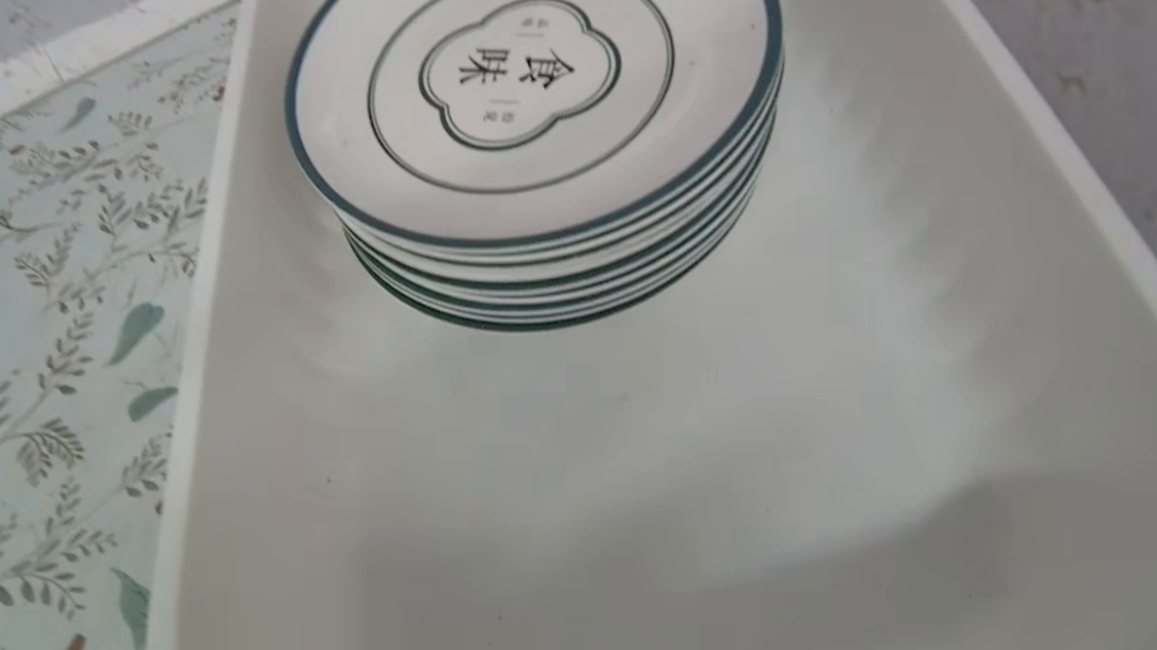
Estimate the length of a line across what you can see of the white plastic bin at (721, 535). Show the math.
True span ≈ 25.0 cm
Opposite edges: (183, 402), (1124, 216)
Span in pixels = sqrt((1124 - 183)^2 + (402 - 216)^2) = 959 px
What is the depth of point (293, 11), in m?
0.316
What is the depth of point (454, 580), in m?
0.226
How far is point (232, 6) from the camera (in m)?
0.428
